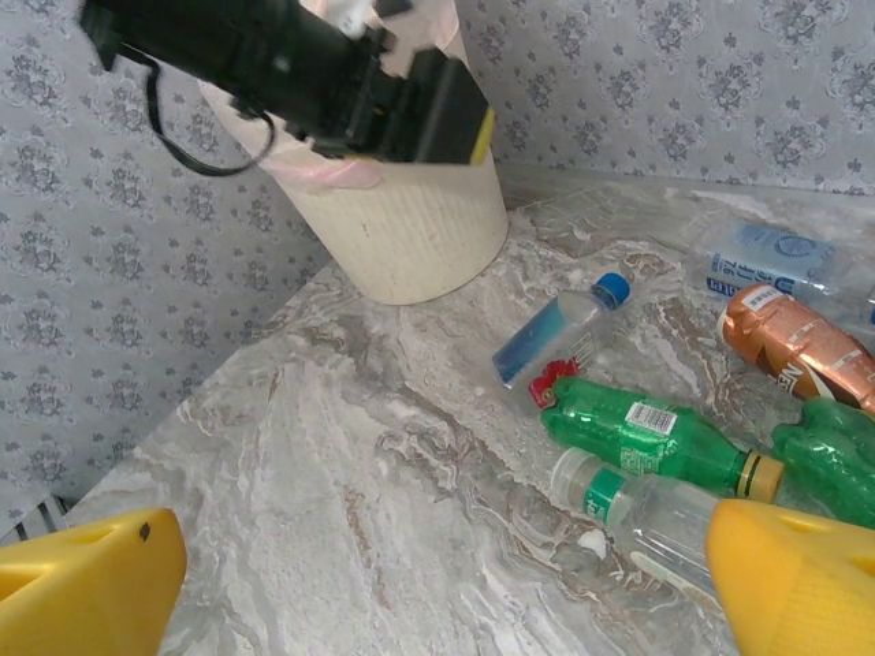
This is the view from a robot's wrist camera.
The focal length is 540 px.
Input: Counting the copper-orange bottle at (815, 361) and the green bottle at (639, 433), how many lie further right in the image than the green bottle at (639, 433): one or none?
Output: One.
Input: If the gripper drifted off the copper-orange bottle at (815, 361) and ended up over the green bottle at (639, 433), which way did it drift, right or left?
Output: Left.
